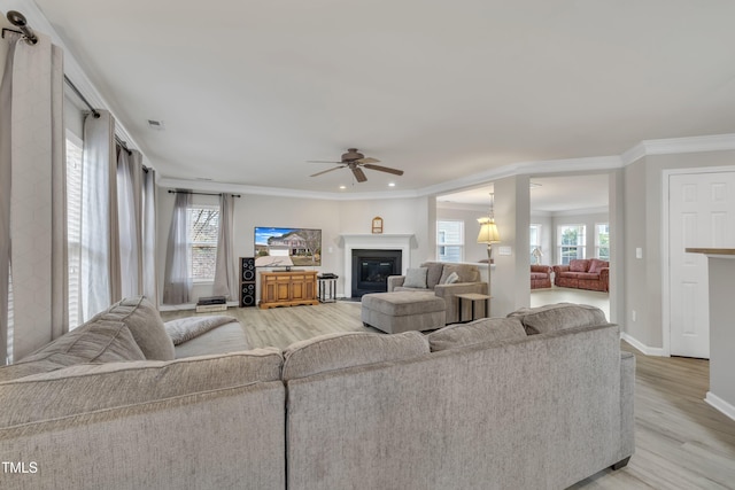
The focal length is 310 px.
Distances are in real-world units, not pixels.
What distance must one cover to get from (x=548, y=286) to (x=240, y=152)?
905 cm

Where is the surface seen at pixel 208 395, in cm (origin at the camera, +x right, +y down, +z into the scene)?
(-47, 45, 92)

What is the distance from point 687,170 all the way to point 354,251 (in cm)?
542

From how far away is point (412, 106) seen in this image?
8.84 ft

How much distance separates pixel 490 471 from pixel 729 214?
4.09 m

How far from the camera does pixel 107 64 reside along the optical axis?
211 cm

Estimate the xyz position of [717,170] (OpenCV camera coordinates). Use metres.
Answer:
(3.79, -0.81, 3.37)

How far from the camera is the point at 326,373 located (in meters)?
1.08

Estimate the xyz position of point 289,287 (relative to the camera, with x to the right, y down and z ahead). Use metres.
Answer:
(-1.58, 0.86, 6.32)

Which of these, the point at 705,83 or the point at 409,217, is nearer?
the point at 705,83

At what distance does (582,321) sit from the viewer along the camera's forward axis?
65.6 inches

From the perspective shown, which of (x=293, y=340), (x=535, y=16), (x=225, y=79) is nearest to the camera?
(x=535, y=16)

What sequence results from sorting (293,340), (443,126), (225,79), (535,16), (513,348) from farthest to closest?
1. (293,340)
2. (443,126)
3. (225,79)
4. (535,16)
5. (513,348)

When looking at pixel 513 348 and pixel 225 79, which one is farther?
pixel 225 79

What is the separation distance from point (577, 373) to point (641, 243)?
10.7 ft

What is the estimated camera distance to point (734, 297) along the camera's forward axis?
2.21 m

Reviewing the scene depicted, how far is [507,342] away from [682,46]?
6.96ft

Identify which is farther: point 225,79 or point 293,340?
point 293,340

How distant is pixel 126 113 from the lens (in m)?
2.87

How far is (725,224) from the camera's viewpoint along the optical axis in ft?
10.9

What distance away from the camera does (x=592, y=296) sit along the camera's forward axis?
310 inches

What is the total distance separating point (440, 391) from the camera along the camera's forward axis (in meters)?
1.19

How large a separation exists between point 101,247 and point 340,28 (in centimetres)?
238
